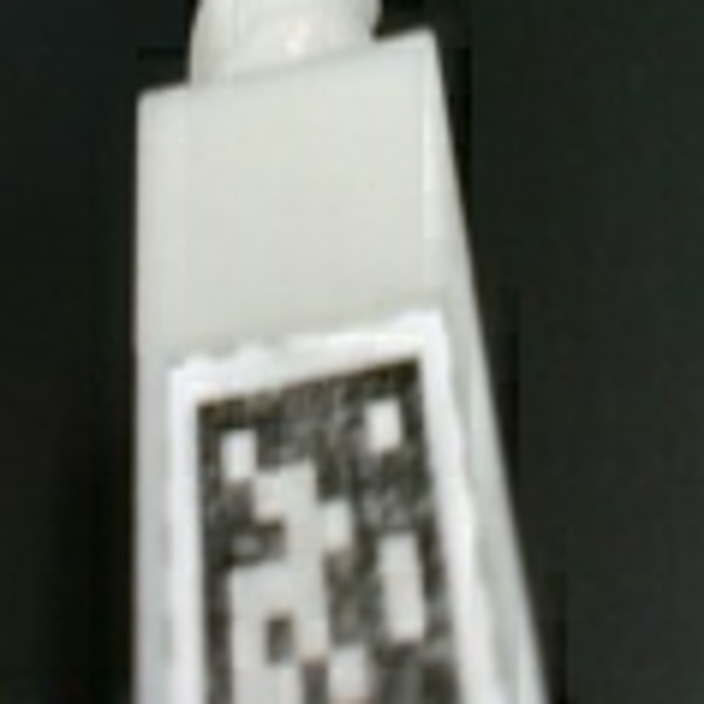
From where this photo was taken, how far away is the point at column 569, row 581?
=> Close to 10.7 cm.
Of the point at column 354, row 104 and the point at column 80, row 468, which is a longer way from the camera?
=> I think the point at column 80, row 468.
Of the point at column 247, row 396 and the point at column 32, row 641, which is a longer way from the camera?
=> I'd go with the point at column 32, row 641.
How far apart are the point at column 354, row 104 and the point at column 611, row 110 in real space, point to point?
=> Just about 6.5 cm.
Give the depth of the point at column 701, row 474 relative to the camera.
=> 11.2 cm, roughly.
Judging from the image, how far is the point at column 80, row 468 from the point at column 701, row 474?
=> approx 7.3 cm
How far away from the viewer does the point at column 611, row 110 sit?
=> Estimated at 13.1 cm.
